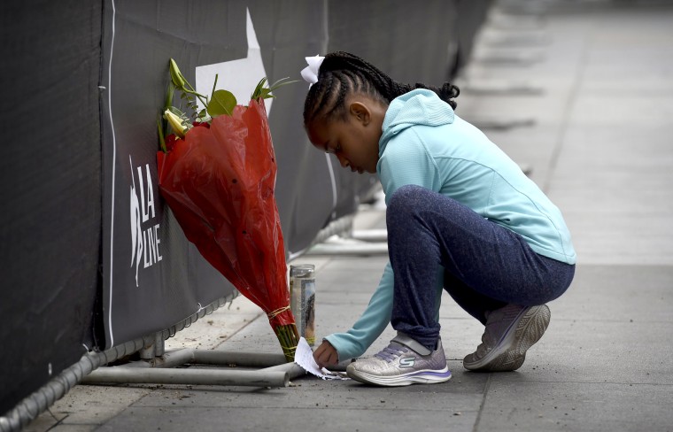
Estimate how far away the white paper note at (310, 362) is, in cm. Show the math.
Endpoints: (299, 337), (349, 378)
Physical size ≈ 21.3 cm
Apparent size = sqrt((349 - 299)^2 + (378 - 337)^2) = 65 px
Focal length ≈ 2260 px
Depth = focal length * physical size / apparent size = 2260 * 21.3 / 65 = 740.6 cm
